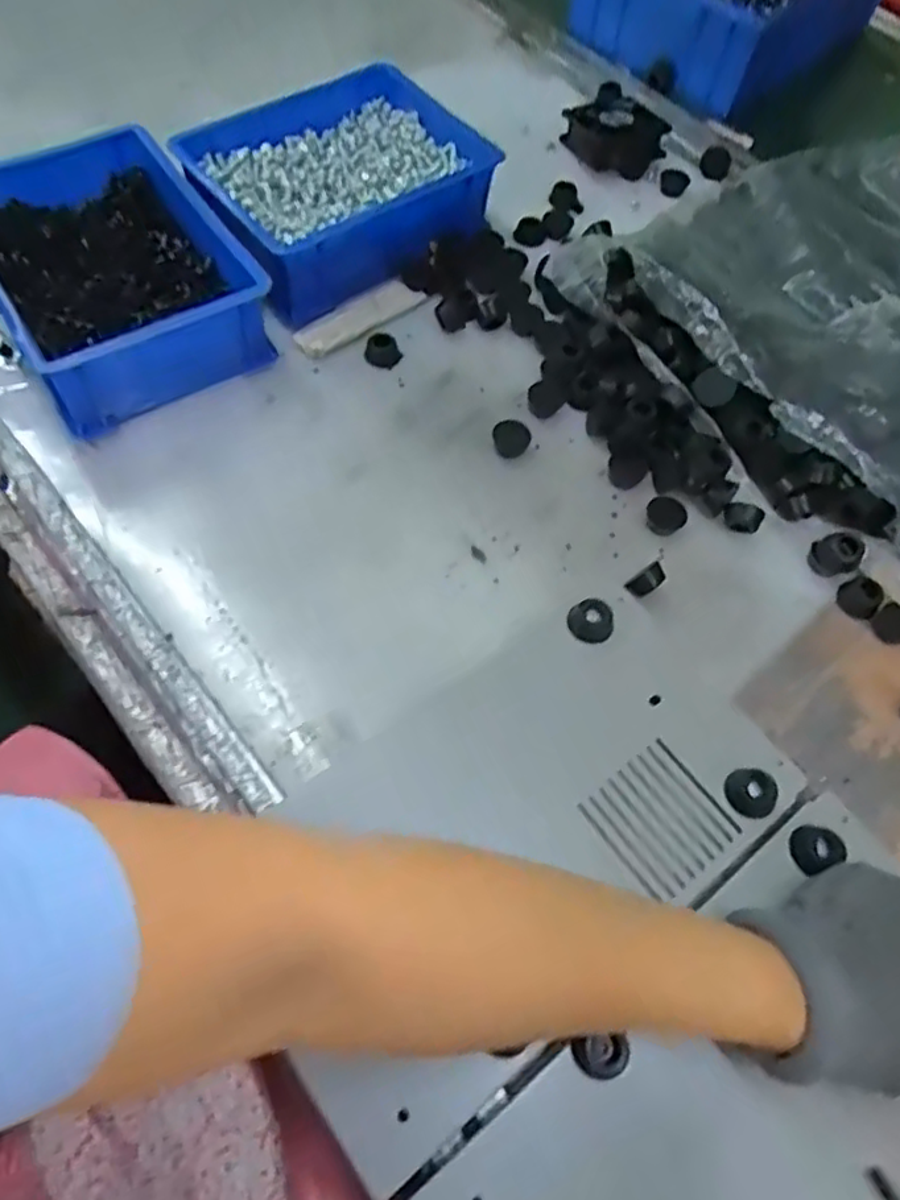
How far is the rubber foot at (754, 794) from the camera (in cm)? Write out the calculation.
Edges: (724, 793), (778, 793)
Real size: about 2.7 cm
Size in the image = 778 - 724 = 54 px
Focal length: about 760 px
Distance = focal length * real size / size in the image = 760 * 2.7 / 54 = 38.0 cm
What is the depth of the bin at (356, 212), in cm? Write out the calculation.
Edges: (269, 293), (503, 155)
Real size: about 20.0 cm
Size in the image = sqrt((503 - 269)^2 + (293 - 155)^2) = 272 px
Distance = focal length * real size / size in the image = 760 * 20.0 / 272 = 55.9 cm
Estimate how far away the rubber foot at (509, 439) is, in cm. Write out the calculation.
Edges: (511, 419), (511, 460)
Real size: about 2.7 cm
Size in the image = 460 - 419 = 41 px
Distance = focal length * real size / size in the image = 760 * 2.7 / 41 = 50.0 cm
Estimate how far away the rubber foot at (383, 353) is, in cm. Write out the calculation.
Edges: (363, 353), (402, 353)
Real size: about 2.7 cm
Size in the image = 402 - 363 = 39 px
Distance = focal length * real size / size in the image = 760 * 2.7 / 39 = 52.6 cm
